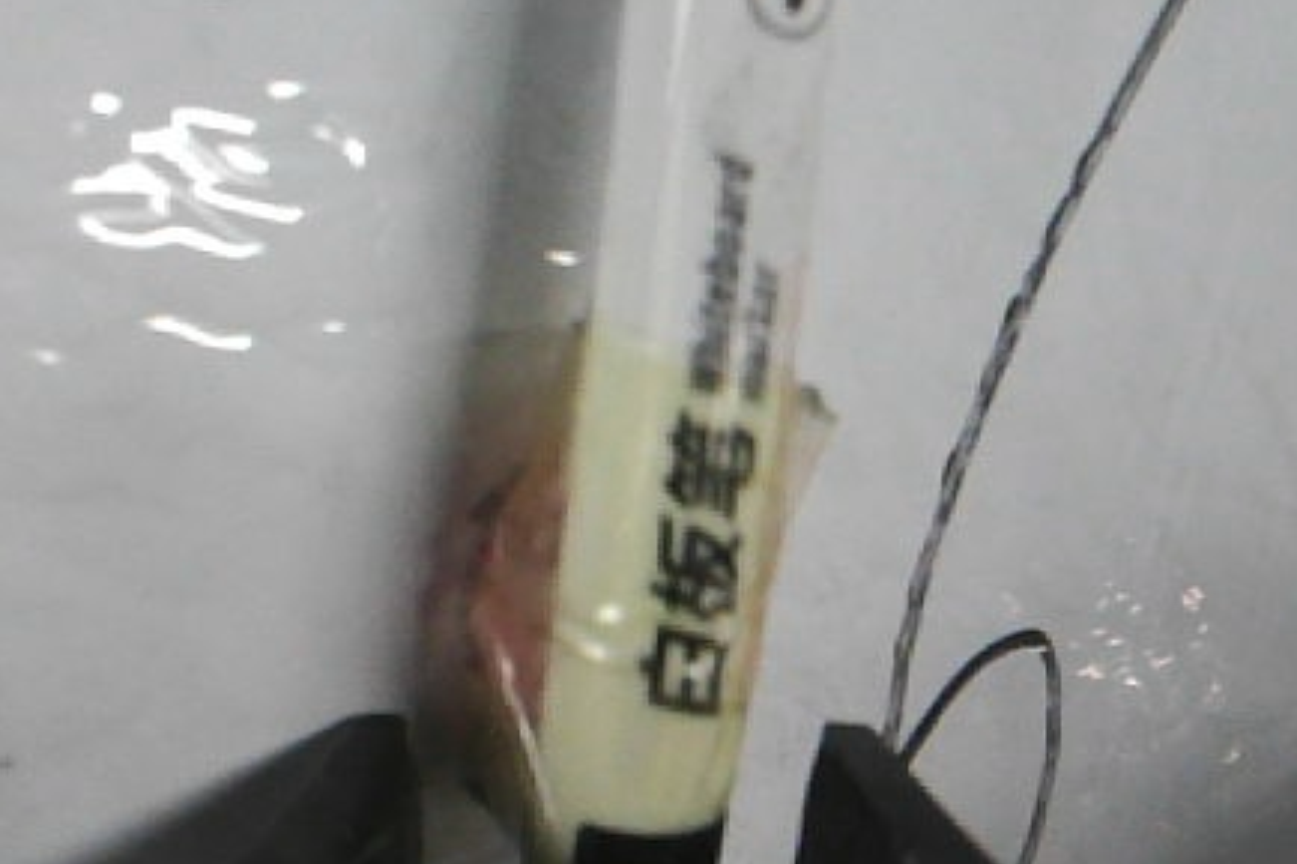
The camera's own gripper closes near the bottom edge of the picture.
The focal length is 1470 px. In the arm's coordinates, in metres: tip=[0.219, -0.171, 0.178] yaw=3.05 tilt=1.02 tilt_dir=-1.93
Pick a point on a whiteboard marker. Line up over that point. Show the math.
Whiteboard marker: at (688, 527)
Going straight down, the gripper lands at: (606, 826)
Offset right in the image ≈ -0.006 m (measured parallel to the ground, though from here the point appears right of the landing spot)
Offset up in the image ≈ 0.012 m
Image right, in the arm's axes = (cos(yaw), sin(yaw)) = (cos(3.05), sin(3.05)) = (-0.996, 0.091)
Image up, in the arm's axes = (-sin(yaw), cos(yaw)) = (-0.091, -0.996)
Move = offset right × image right + offset up × image up = -0.006 × (-0.996, 0.091) + 0.012 × (-0.091, -0.996) = (0.005, -0.012) m
New position = tip + move = (0.219, -0.171) + (0.005, -0.012) = (0.224, -0.183) m
Distance to move = √(0.005² + (-0.012)²) = 0.013 m
Lined up before moving (within 0.02 m)? 0.013 < 0.02, so yes
